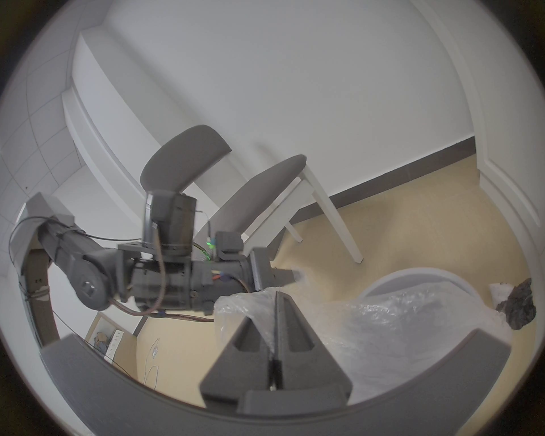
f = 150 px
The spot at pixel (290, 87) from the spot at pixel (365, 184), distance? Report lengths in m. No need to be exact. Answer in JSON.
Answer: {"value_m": 0.56}
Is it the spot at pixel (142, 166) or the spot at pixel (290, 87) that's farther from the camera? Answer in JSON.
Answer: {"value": "spot at pixel (142, 166)"}
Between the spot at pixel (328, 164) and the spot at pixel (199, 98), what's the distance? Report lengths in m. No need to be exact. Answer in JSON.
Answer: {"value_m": 0.77}
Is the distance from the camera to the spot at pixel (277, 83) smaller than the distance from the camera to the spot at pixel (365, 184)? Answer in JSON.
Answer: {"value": true}
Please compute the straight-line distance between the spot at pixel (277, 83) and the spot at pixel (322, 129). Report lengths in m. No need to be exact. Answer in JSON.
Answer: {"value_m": 0.27}
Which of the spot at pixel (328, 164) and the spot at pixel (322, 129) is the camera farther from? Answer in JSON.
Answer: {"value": "spot at pixel (328, 164)"}
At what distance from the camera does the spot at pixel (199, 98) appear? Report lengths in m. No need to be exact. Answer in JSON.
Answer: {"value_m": 0.60}
